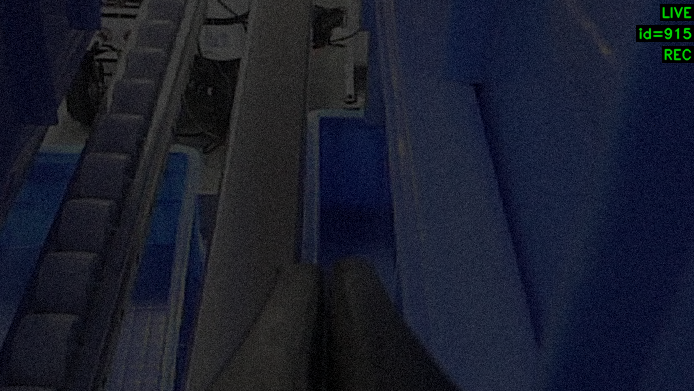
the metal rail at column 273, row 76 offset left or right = 2.6cm left.
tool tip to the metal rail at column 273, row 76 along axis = 37.9cm.
